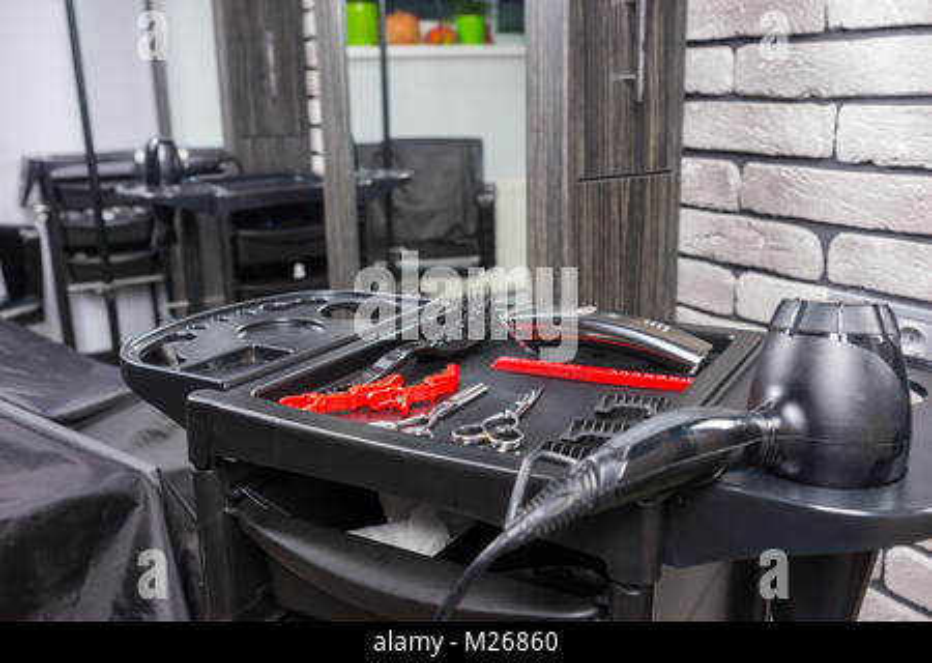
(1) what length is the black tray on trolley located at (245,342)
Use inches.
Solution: 12.0 inches, roughly.
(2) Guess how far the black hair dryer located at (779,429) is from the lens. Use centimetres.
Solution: 97.5 centimetres.
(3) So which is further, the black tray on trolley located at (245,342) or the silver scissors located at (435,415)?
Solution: That would be the black tray on trolley.
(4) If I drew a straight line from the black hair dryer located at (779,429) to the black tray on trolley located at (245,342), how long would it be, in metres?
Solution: My estimate is 0.548 metres.
